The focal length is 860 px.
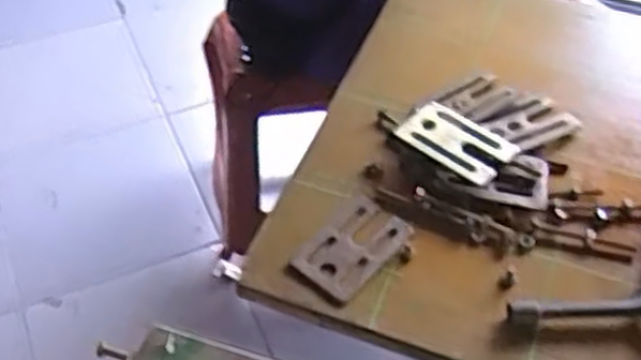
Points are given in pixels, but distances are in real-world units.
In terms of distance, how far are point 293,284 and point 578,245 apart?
200 mm

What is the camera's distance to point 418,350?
56.1cm

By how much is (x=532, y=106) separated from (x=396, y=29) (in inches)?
6.21

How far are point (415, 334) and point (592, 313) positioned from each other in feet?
0.377

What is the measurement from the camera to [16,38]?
209.3 centimetres

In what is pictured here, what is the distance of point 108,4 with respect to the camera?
7.000ft

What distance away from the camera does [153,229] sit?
5.774ft

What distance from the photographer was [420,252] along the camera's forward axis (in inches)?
23.46

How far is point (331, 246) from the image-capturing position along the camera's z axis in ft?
1.958

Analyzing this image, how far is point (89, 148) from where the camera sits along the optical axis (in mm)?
1921

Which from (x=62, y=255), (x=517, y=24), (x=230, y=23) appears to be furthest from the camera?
(x=62, y=255)

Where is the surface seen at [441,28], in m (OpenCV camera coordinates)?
(0.109, -0.137, 0.766)

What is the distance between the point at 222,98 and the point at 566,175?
998 mm

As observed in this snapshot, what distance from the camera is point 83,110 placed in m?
1.979

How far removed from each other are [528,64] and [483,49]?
42 mm

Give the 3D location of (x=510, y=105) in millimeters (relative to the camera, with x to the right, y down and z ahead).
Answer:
(152, -59, 677)

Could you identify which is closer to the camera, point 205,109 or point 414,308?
point 414,308

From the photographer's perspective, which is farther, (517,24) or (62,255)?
(62,255)

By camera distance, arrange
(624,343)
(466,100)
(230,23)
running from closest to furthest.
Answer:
1. (624,343)
2. (466,100)
3. (230,23)

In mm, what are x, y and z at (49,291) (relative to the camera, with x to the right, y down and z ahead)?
(-517, 212, 1665)

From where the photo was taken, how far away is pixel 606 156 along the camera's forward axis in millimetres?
656

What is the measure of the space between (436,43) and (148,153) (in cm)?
122.4
